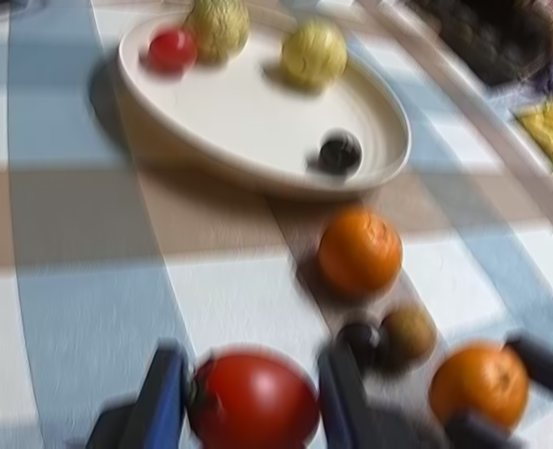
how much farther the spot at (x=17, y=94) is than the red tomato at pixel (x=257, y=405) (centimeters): 19.1
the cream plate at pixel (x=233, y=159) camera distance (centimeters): 28.3
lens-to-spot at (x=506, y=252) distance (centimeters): 38.5
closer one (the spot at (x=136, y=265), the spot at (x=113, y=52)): spot at (x=136, y=265)
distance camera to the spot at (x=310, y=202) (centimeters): 33.2
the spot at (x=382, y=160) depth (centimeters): 37.7
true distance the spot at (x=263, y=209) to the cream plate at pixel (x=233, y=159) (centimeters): 4.1
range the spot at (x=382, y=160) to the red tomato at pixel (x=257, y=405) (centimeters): 29.5
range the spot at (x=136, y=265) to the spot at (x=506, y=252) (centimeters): 28.9
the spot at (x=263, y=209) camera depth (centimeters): 31.0
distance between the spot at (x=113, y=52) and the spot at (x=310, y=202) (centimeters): 19.5
